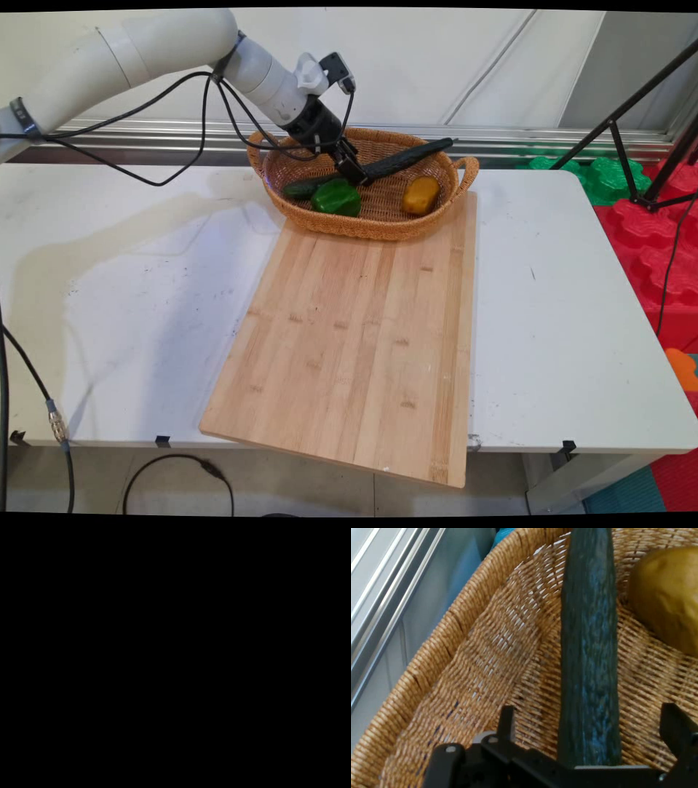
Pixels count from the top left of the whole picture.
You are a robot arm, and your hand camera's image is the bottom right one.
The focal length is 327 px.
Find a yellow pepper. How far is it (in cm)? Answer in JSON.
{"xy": [670, 593], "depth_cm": 21.7}
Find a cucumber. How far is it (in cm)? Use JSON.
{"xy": [589, 652], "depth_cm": 19.5}
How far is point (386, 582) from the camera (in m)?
0.344
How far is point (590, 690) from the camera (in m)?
0.191
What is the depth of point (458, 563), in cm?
66.1
